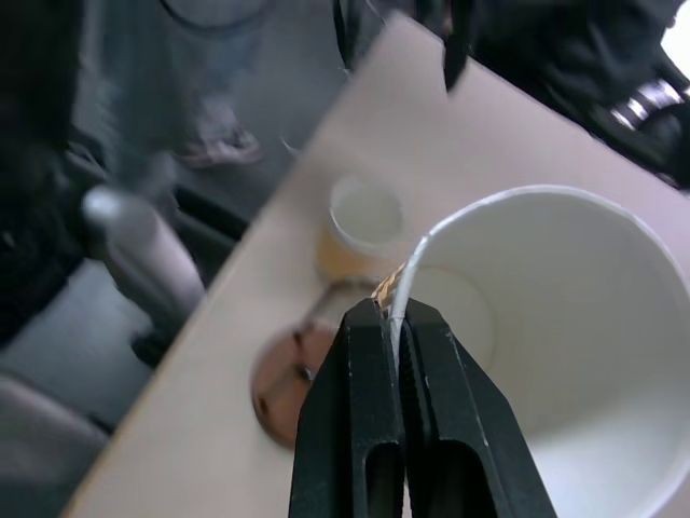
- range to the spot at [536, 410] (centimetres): 12.3
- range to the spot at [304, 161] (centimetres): 46.7
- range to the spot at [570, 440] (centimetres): 10.6
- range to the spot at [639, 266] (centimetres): 8.8
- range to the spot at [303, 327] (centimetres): 38.1
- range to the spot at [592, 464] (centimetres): 9.7
